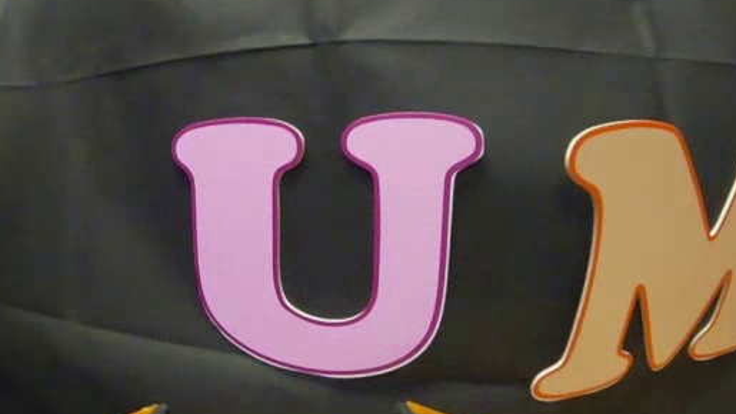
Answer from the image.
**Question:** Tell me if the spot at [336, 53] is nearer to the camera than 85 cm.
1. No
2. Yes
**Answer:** 2

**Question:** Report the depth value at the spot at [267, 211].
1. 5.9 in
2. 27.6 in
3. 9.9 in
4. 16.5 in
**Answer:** 4

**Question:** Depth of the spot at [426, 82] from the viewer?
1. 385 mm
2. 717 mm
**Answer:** 1

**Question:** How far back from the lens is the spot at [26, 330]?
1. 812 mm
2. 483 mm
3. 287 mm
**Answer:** 2

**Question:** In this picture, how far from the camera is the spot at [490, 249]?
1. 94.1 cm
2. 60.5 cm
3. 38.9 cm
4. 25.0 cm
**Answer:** 3

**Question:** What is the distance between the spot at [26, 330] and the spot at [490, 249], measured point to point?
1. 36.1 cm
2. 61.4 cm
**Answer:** 2

